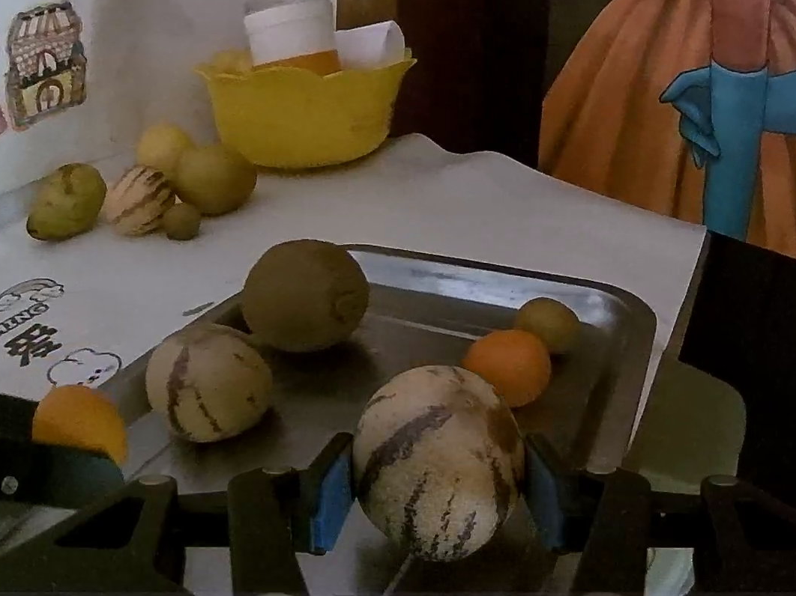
Suppose the image is mirrored across its vertical midline. Is the green-yellow fruit seen at x=68, y=199 then left or right of centre?
[A] right
[B] left
[A]
From the camera's view, is it untrue that the striped fruit seen at x=439, y=456 is not to the right of the round yellow fruit seen at x=214, y=179?
[A] no
[B] yes
[B]
Which of the striped melon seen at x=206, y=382 or the green-yellow fruit seen at x=68, y=199 survives longer if the picture is cropped downward from its top?
[A] the green-yellow fruit
[B] the striped melon
[B]
Rejecting the object shown higher in the frame, which of the striped melon or the round yellow fruit seen at x=214, y=179 would be chosen?
[A] the striped melon
[B] the round yellow fruit
[A]
Panning which way, left or right, would bring the round yellow fruit seen at x=214, y=179 through the centre of the view before it exits?
[A] left
[B] right
[A]
To push the striped melon toward the green-yellow fruit seen at x=68, y=199, should I put my hand on the right or left side of the striped melon, as seen from the camera?
[A] left
[B] right
[B]
